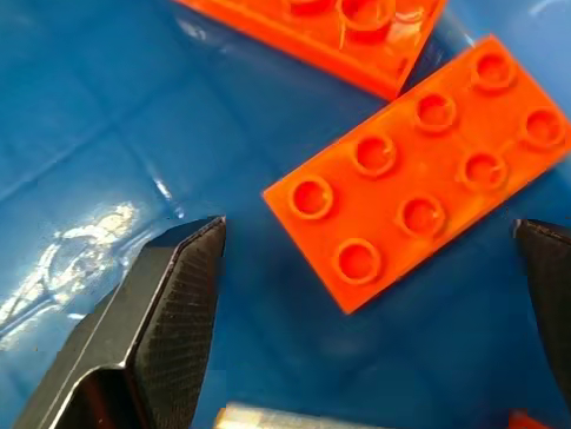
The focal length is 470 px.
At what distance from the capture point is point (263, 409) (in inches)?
3.78

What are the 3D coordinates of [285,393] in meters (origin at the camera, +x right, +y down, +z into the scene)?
(0.000, 0.038, 0.099)

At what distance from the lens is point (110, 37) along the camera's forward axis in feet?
0.378

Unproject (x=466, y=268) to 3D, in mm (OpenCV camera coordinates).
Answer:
(40, 12, 100)

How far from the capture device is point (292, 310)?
101 mm

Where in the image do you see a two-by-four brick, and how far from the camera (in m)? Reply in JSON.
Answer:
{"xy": [424, 171], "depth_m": 0.093}

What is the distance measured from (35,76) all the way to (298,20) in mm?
68

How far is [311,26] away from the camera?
102 millimetres

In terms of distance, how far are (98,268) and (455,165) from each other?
82 mm

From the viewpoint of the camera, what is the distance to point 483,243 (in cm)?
10.1

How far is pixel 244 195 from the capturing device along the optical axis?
10.7cm

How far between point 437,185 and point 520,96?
0.086ft

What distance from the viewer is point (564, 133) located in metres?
0.091

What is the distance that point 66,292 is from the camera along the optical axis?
0.106 m

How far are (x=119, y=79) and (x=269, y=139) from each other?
0.133 ft
